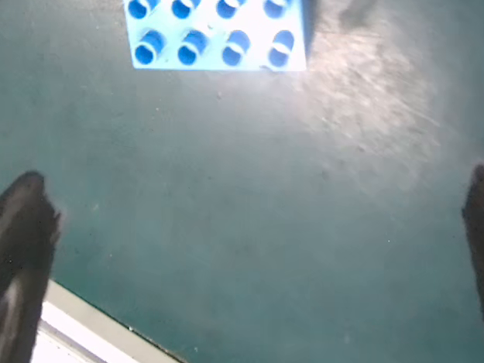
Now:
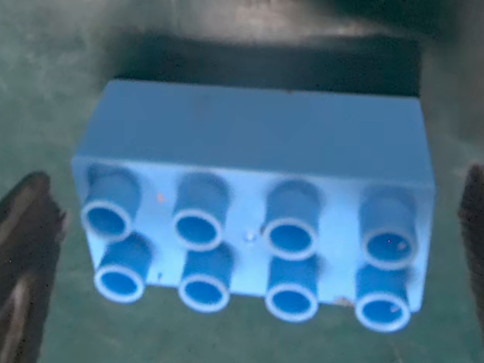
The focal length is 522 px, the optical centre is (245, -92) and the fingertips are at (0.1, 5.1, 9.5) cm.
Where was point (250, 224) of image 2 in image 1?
[209, 8]
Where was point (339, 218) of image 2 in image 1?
[254, 1]
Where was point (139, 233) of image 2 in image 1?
[154, 24]
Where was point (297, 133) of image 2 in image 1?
out of view
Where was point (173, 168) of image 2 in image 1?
out of view
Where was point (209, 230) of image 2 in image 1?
[187, 9]
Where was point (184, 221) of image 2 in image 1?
[175, 4]
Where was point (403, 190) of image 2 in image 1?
out of view
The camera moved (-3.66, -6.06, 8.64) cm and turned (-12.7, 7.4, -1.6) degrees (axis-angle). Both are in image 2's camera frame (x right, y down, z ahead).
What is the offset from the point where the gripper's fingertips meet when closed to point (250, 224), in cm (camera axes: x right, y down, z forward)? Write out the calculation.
Same point in image 1: (209, 8)
Lens distortion: small
Corrected for the turn = (209, 8) rotated by (12.7, -7.4, 1.6) degrees = (140, -110)
Shift in y = -110 - 224 = -334 px
Pixels from centre = -110 - (-92) = -18 px
Depth = (focal length * move down - pixels from centre * move ahead) / shift = (522 * (-6.06) - (-18) * 8.64) / (-334) = (-3163.32 - (-155.52)) / (-334) = -3007.8 / (-334) = 9.0 cm
Right of the camera ~ 0.1 cm
Down from the camera ~ 5.1 cm
Offset = (right, down, depth) - fingertips = (0.1, 5.1, 9.0) - (0.1, 5.1, 9.5) = (0.0, 0.0, -0.5) cm
Between the fingers? yes
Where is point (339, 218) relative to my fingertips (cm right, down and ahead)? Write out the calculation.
Same point in image 1: (254, 1)
Lens distortion: small
Corrected for the turn = (254, 1) rotated by (12.7, -7.4, 1.6) degrees = (185, -116)
Shift in y = -116 - 218 = -334 px
Pixels from centre = -116 - (-92) = -24 px
Depth = (focal length * move down - pixels from centre * move ahead) / shift = (522 * (-6.06) - (-24) * 8.64) / (-334) = (-3163.32 - (-207.36)) / (-334) = -2955.96 / (-334) = 8.9 cm
Right of the camera ~ 1.6 cm
Down from the camera ~ 4.9 cm
Offset = (right, down, depth) - fingertips = (1.6, 4.9, 8.9) - (0.1, 5.1, 9.5) = (1.5, -0.2, -0.6) cm
Between the fingers? yes
